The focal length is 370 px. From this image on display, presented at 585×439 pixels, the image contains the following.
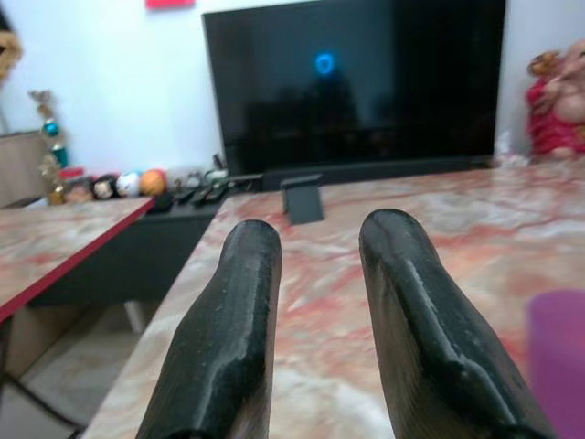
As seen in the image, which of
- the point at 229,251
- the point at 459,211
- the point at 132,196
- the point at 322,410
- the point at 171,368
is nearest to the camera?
the point at 171,368

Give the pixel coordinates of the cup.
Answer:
(558, 358)

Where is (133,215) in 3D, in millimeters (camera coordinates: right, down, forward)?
(-384, -11, 885)

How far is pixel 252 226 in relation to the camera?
0.332 ft

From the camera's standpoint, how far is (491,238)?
0.530 metres

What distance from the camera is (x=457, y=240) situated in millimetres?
536

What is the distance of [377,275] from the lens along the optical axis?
9.2 centimetres

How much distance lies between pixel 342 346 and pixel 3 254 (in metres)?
0.692

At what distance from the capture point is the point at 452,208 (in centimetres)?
66.3

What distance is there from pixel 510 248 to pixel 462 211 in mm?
153

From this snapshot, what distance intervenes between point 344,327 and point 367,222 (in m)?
0.292

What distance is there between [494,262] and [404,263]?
452 millimetres

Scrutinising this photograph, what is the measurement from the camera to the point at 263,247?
9.0 cm

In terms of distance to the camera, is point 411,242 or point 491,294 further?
point 491,294

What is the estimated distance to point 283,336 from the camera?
0.379m

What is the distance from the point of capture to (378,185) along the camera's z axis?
33.86 inches

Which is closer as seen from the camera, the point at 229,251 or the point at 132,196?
the point at 229,251

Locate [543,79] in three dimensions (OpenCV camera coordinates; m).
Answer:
(0.918, -0.518, 1.345)
